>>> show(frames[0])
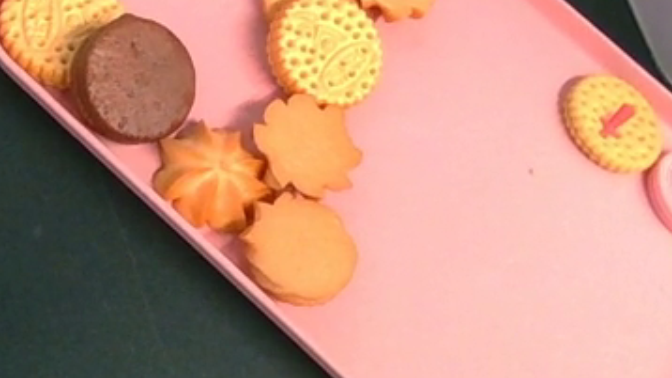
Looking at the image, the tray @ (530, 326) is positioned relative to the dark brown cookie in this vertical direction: down.
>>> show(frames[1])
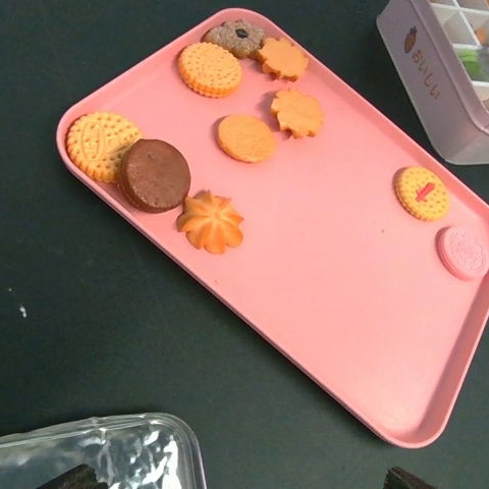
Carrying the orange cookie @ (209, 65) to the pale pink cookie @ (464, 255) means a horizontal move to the right in the frame.
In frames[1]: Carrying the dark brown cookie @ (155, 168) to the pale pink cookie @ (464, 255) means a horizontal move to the right in the frame.
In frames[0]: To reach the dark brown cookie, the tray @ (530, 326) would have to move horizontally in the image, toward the left.
